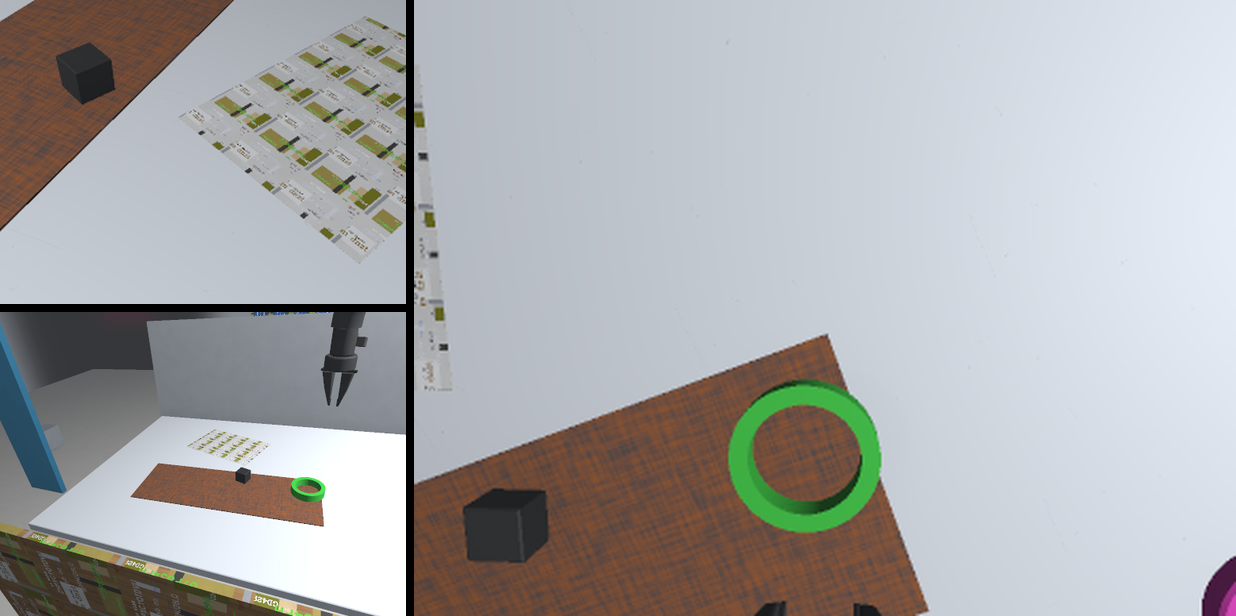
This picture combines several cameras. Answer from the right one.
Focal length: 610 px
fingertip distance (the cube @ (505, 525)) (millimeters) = 330
